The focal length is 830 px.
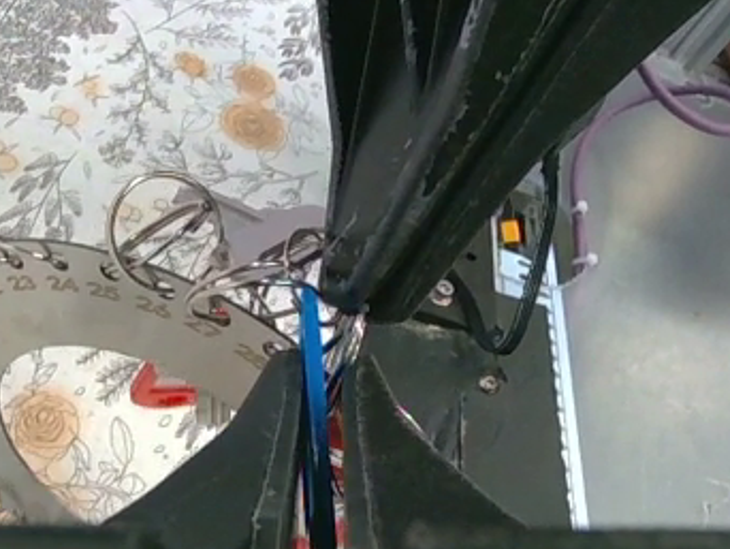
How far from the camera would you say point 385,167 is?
0.436 feet

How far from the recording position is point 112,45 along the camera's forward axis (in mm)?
473

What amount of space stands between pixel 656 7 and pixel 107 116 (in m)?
0.37

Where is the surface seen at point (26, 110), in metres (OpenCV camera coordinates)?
(-0.173, -0.084, 0.418)

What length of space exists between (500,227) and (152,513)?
1.486ft

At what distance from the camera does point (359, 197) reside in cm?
13.8

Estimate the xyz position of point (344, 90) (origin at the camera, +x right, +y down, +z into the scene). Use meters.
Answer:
(-0.004, -0.033, 0.147)

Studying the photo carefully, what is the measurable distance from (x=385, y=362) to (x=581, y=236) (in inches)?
7.32

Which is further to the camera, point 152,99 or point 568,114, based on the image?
point 152,99

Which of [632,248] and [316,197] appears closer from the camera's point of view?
[316,197]

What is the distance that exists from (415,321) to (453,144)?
1.023ft

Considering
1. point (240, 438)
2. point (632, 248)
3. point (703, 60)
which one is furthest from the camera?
point (703, 60)

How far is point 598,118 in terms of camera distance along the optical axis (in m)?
0.63

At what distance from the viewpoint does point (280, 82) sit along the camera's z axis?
1.689 feet

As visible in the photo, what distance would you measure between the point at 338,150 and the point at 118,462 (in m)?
0.22

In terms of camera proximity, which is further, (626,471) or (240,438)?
(626,471)

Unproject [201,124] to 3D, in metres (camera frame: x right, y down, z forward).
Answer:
(-0.092, -0.084, 0.462)

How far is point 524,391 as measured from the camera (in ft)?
1.41

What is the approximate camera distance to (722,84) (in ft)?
2.50

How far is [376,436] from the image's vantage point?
102mm

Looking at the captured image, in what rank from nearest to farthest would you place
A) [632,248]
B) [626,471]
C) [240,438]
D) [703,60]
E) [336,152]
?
[240,438] → [336,152] → [626,471] → [632,248] → [703,60]

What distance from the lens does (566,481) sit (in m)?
0.41

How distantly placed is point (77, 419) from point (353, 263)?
0.764ft
